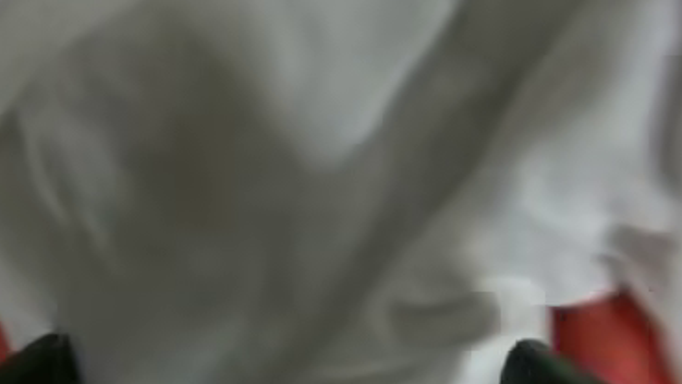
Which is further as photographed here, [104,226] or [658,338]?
[658,338]

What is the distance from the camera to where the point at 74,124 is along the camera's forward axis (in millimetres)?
112

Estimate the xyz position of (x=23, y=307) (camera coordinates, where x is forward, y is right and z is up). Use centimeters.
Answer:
(11.1, -6.1, -2.2)

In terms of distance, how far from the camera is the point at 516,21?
124 millimetres

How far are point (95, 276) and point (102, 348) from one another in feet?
0.046

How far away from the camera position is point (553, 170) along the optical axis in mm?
124

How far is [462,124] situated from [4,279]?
3.74 inches

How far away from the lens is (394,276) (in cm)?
12.4

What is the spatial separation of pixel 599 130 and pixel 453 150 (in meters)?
0.029

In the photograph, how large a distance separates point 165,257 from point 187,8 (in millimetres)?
49

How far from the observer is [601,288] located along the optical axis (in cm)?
13.2

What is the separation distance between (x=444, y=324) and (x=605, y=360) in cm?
3.7

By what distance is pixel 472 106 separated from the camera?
12.5 cm

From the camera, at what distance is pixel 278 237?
12.1 cm

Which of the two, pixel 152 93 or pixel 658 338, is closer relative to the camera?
pixel 152 93

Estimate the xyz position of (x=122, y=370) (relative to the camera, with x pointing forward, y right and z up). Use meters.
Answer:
(0.116, -0.043, -0.035)

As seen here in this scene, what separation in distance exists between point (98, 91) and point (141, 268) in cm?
3.6

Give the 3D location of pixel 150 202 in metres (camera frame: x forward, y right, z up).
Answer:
(0.116, -0.038, -0.002)

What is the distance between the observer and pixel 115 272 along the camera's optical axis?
11.5 centimetres

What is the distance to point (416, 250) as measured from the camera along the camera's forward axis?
0.124m
